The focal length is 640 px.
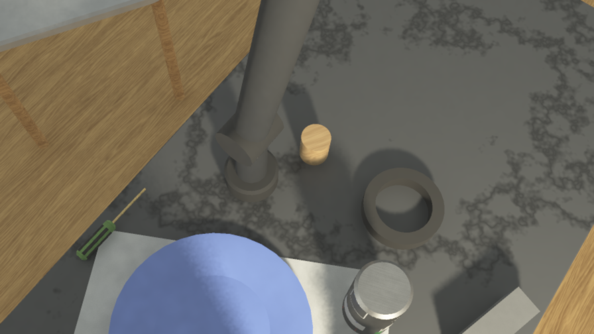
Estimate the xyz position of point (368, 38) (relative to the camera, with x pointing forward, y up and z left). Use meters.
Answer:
(0.981, 0.196, -0.110)

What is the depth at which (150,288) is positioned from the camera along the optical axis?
80.1 cm

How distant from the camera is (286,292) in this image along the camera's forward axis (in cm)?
80.5

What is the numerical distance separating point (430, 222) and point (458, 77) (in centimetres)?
24.8

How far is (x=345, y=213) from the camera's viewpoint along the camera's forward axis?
2.841 ft

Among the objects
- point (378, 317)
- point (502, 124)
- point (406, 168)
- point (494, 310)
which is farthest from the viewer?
point (502, 124)

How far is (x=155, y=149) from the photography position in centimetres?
171.2

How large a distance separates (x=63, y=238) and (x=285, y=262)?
971 millimetres

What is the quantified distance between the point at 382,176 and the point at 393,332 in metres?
0.203

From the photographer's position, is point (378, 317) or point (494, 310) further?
point (494, 310)

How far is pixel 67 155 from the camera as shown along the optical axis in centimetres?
169.3

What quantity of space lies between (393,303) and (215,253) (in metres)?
0.247

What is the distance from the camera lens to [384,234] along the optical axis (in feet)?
2.729

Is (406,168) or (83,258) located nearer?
(83,258)

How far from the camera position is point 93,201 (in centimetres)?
164.6

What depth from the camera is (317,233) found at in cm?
85.3

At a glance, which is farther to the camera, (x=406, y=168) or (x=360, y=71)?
(x=360, y=71)

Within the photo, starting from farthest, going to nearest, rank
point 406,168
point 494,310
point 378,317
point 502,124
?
1. point 502,124
2. point 406,168
3. point 494,310
4. point 378,317

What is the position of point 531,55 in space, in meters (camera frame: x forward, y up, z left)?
(0.983, 0.171, -0.358)

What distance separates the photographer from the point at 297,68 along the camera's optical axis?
3.129 feet

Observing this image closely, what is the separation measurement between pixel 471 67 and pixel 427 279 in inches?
13.29

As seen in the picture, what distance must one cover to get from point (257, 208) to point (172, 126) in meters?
0.938

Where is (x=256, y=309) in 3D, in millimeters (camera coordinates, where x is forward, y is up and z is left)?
(803, -178, 51)
